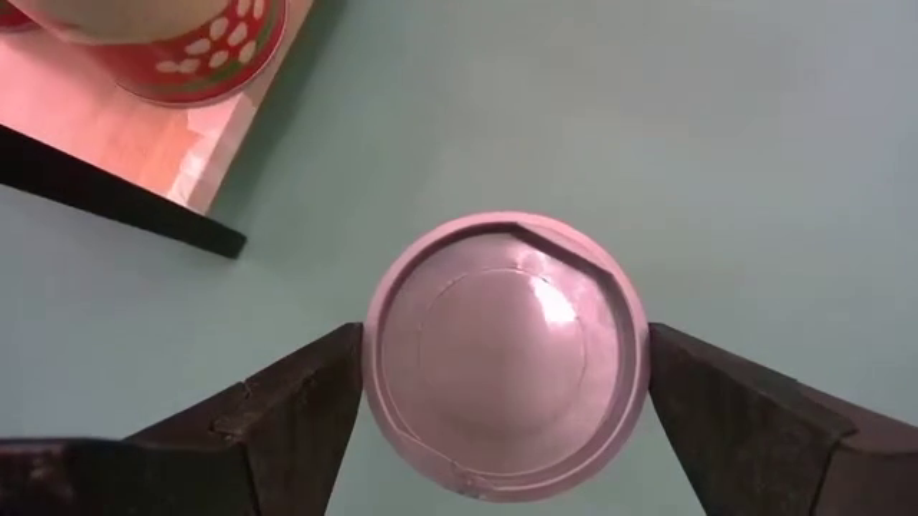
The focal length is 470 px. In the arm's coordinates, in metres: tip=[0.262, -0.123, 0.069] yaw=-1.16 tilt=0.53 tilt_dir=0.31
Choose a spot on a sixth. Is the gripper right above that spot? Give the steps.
Sixth: pixel (501, 356)
Going straight down, the gripper lands at: (505, 343)
Gap right in the image: about -0.003 m
Gap up in the image: about -0.003 m
Image right, in the arm's axes = (cos(yaw), sin(yaw)) = (cos(-1.16), sin(-1.16)) = (0.399, -0.917)
Image up, in the arm's axes = (-sin(yaw), cos(yaw)) = (0.917, 0.399)
Move = gap right * image right + gap up * image up = -0.003 * (0.399, -0.917) + (-0.003) * (0.917, 0.399) = (-0.004, 0.002) m
Target = tip + move = (0.262, -0.123) + (-0.004, 0.002) = (0.258, -0.121) m
Length of the move = sqrt((-0.004)^2 + 0.002^2) = 0.004 m
Lined up (within 0.02 m)? 0.004 < 0.02, so yes
